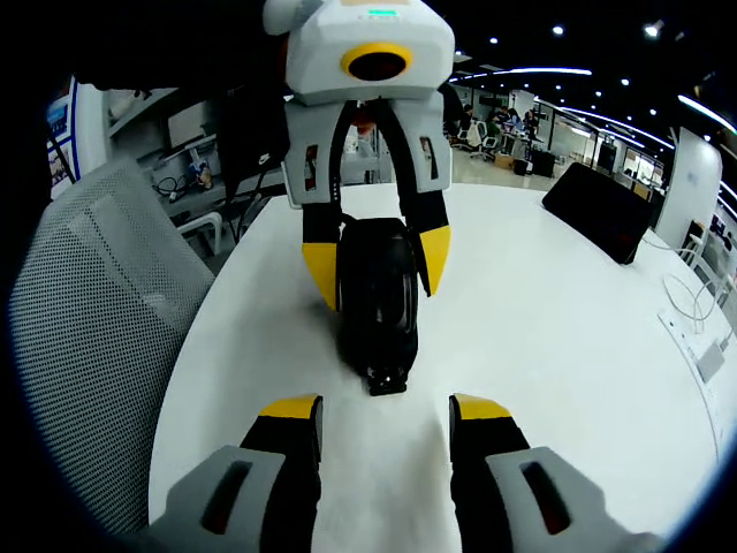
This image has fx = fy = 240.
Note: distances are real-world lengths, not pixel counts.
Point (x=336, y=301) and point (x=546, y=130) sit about 6225 mm from each other.
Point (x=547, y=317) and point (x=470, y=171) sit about 3900 mm from each other.
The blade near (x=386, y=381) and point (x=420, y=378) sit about 27 mm from each other.
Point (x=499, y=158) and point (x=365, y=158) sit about 4043 mm from each other.
